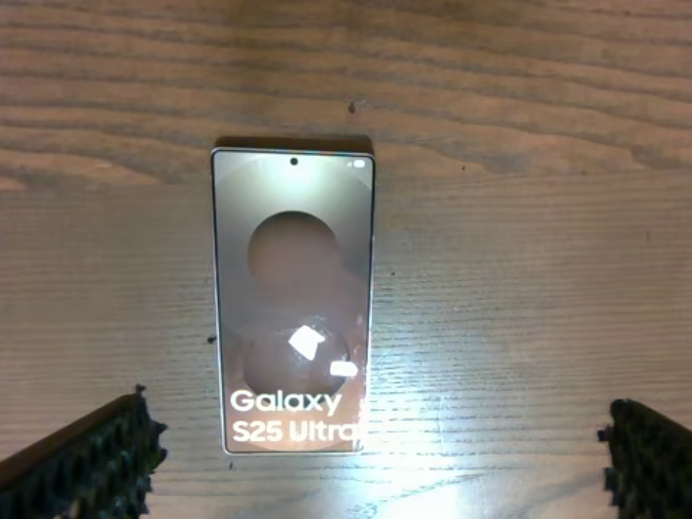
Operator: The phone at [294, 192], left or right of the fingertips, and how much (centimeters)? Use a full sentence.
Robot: The side-to-side move that centers the gripper on the phone at [294, 192] is 4.6 cm to the left.
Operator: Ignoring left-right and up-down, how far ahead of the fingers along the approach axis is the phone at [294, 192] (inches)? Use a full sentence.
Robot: The phone at [294, 192] lies ahead of the gripper tips, along the gripper axis, by 5.6 in.
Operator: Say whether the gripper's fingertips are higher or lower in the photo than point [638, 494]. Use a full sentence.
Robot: In the photo, the gripper's fingertips appear higher than point [638, 494].
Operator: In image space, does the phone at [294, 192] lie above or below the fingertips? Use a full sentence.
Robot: In the picture, the phone at [294, 192] is above the fingertips.
